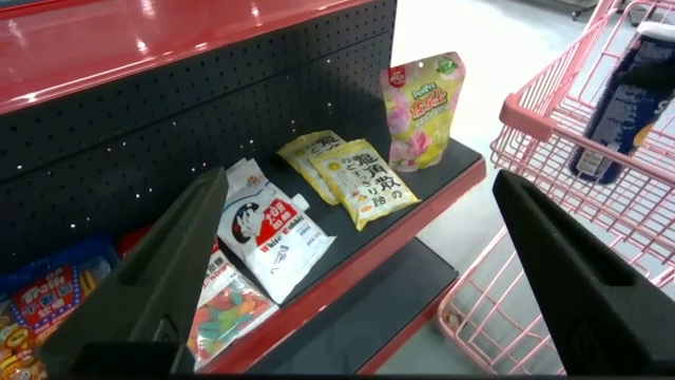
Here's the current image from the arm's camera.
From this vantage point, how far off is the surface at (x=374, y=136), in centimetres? about 74.6 centimetres
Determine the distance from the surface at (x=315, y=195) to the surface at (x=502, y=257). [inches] about 27.4 inches
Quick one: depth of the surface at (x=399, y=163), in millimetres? about 661 millimetres
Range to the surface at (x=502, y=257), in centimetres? about 104.2 centimetres
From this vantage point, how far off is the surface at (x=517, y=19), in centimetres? about 252.0 centimetres
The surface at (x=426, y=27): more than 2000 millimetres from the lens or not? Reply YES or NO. YES
